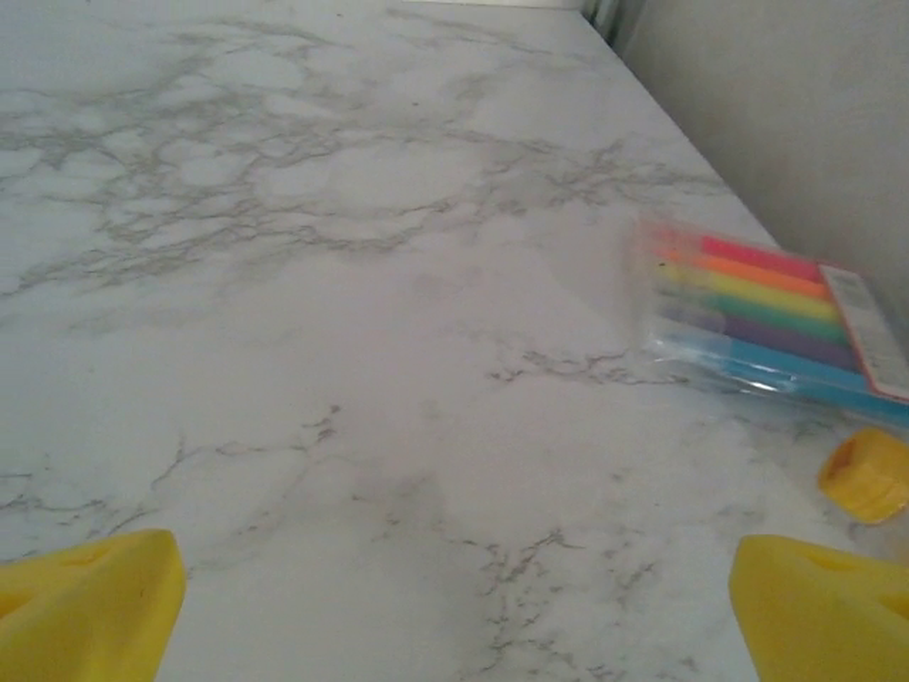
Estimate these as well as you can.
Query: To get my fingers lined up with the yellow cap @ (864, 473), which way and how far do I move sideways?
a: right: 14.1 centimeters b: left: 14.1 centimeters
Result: a
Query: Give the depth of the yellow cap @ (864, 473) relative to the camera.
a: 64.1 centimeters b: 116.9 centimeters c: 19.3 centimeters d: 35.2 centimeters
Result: c
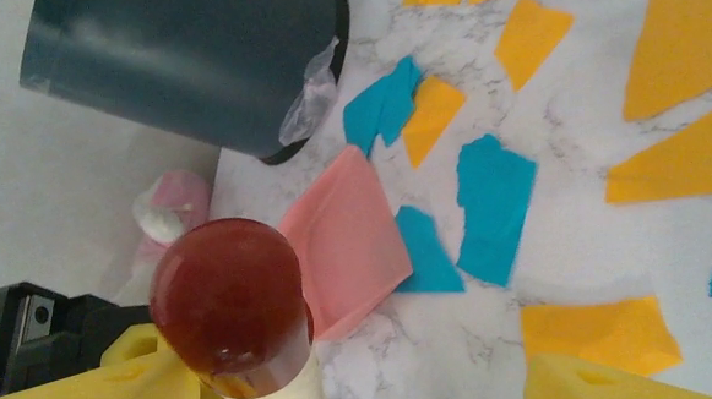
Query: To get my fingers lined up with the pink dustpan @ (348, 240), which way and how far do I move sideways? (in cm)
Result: left: 1.2 centimeters
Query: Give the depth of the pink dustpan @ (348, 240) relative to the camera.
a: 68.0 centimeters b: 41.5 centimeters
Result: b
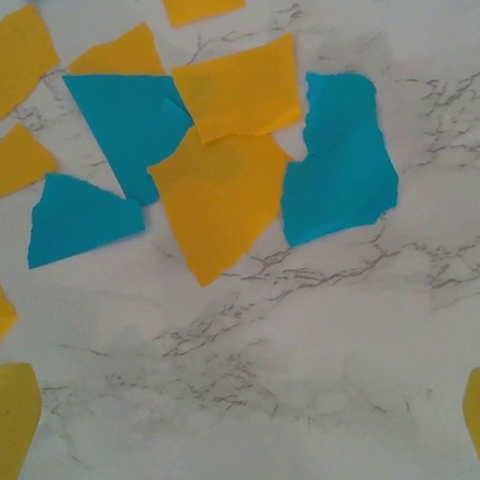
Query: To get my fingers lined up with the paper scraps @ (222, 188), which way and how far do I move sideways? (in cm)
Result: left: 1.4 centimeters
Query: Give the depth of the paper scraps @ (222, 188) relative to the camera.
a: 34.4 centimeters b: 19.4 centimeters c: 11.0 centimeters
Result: b
